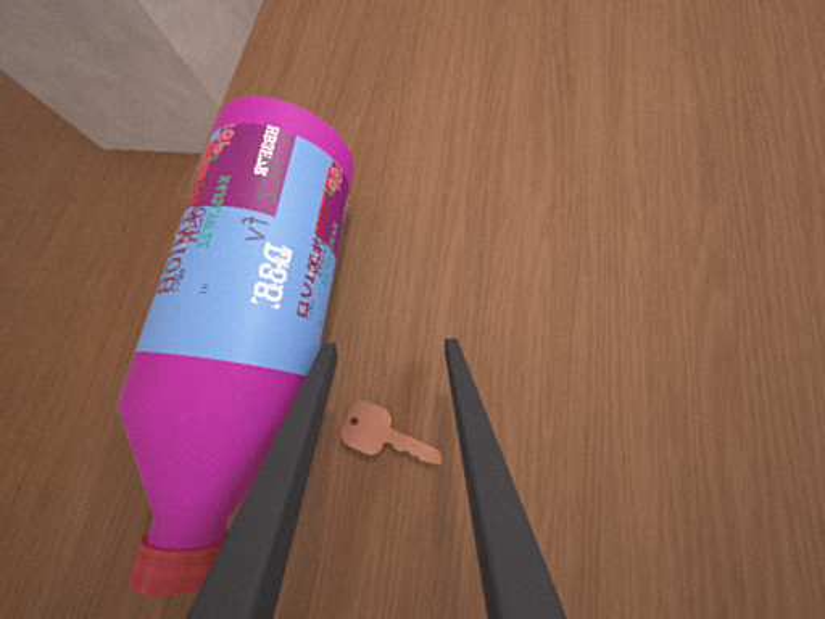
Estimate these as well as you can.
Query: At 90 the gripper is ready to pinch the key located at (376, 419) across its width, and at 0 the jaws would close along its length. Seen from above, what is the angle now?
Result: 25 degrees
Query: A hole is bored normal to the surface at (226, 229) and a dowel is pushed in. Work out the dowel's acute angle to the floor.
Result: 80 degrees
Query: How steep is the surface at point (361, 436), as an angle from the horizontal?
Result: 0 degrees
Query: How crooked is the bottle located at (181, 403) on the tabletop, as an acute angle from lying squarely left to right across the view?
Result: 83 degrees
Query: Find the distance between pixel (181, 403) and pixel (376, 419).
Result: 8cm
